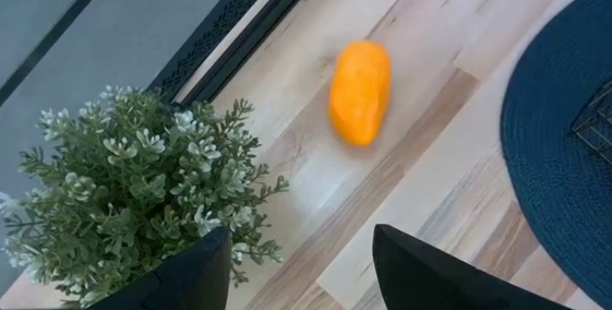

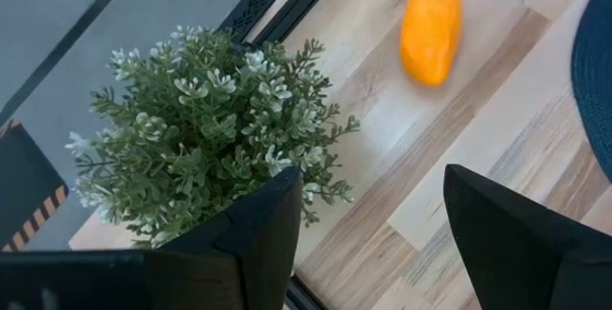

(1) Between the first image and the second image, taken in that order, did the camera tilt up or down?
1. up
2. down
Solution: 2
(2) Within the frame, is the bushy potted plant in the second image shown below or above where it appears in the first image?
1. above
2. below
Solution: 1
